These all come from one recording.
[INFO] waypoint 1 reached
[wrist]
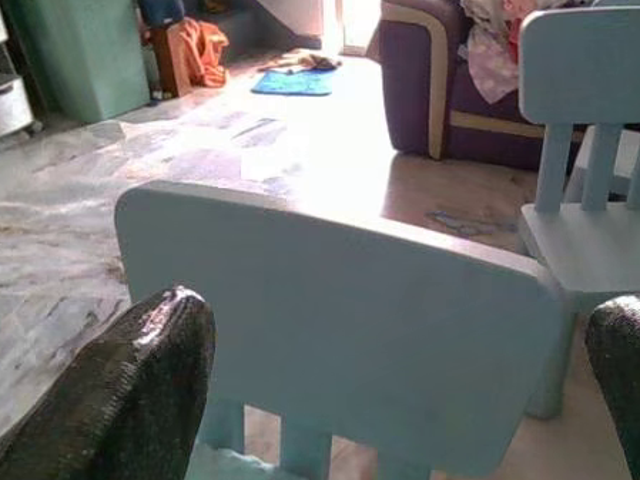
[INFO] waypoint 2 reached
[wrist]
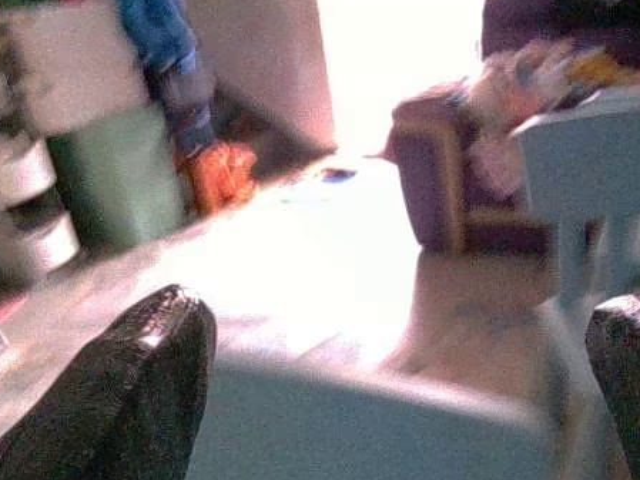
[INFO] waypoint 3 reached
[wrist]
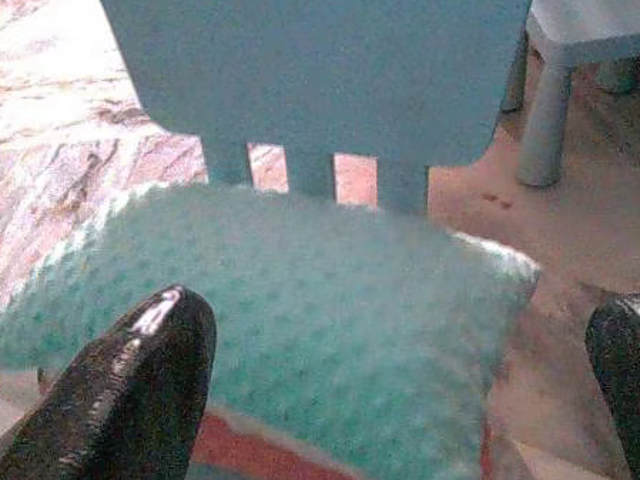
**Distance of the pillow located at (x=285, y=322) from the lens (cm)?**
39.3 cm.

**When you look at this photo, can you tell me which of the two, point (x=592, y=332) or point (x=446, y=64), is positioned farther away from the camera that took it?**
Point (x=446, y=64).

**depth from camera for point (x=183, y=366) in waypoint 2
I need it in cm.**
8.6 cm.

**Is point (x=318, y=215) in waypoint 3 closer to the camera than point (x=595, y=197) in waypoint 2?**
Yes.

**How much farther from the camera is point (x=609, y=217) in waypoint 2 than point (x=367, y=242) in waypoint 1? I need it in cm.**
62.5 cm.

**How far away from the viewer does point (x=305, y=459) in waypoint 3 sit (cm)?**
40.6 cm.

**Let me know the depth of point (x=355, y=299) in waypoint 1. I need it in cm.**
43.9 cm.

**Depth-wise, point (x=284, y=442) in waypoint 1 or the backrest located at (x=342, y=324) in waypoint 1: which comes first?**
The backrest located at (x=342, y=324) in waypoint 1.

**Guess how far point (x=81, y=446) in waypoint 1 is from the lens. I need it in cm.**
6.1 cm.

